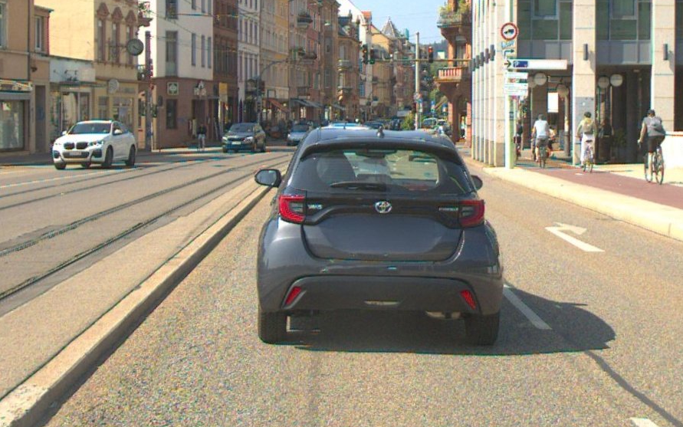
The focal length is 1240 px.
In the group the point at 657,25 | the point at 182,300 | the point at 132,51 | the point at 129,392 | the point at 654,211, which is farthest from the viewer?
the point at 132,51

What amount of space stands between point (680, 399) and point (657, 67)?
38889 millimetres

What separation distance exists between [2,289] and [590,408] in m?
6.09

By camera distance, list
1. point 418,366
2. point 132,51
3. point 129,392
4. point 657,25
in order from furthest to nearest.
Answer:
point 132,51 → point 657,25 → point 418,366 → point 129,392

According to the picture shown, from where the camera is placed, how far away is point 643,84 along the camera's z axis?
49.6 metres

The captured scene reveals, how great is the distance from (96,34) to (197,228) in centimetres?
5131

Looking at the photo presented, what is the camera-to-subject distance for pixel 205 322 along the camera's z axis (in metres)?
9.78

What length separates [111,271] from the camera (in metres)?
12.2

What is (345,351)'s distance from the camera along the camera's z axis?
27.6ft

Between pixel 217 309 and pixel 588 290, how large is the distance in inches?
144

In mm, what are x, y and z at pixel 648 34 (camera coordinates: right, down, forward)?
(11227, -6230, 44620)

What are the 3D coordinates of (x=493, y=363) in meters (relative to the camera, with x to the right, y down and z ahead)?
(1.00, 0.94, 8.22)

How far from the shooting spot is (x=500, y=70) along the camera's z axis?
4470 centimetres

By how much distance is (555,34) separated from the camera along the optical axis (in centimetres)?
4484

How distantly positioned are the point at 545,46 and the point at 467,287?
37.6 meters

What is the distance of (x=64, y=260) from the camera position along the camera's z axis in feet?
44.6

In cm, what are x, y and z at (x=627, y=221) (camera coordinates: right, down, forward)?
(473, 14, 2045)

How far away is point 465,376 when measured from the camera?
315 inches

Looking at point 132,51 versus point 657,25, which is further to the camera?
point 132,51

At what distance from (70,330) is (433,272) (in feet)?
8.38

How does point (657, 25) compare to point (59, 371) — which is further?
point (657, 25)

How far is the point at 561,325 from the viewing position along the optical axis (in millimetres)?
9805

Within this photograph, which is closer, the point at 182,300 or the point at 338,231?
the point at 338,231
